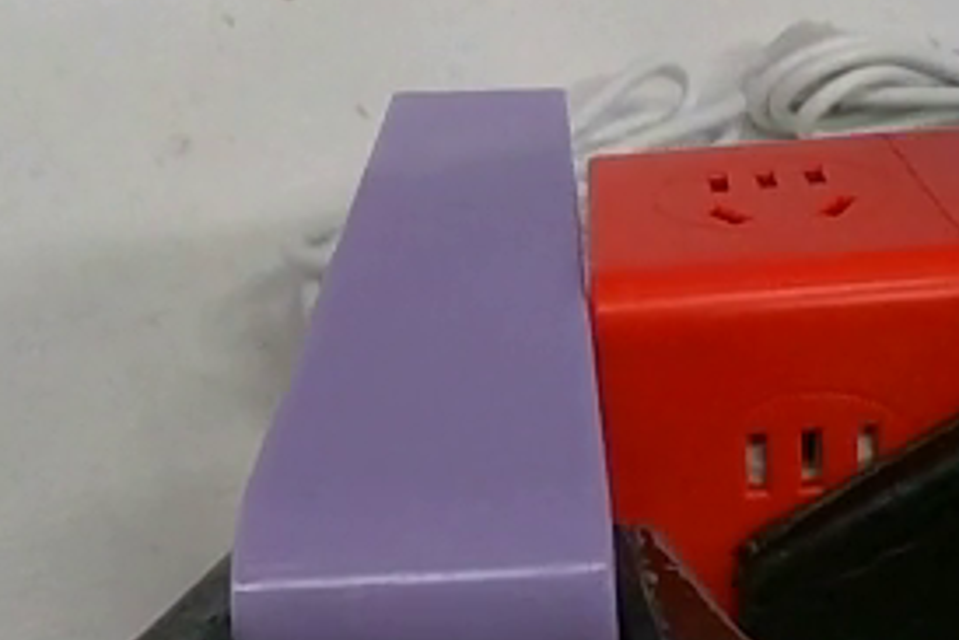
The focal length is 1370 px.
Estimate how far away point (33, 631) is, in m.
0.33
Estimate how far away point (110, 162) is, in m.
0.39
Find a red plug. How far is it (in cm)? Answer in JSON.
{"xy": [813, 299], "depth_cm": 14.9}
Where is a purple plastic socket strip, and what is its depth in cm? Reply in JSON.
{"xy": [425, 568], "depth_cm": 10.8}
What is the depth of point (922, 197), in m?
0.17
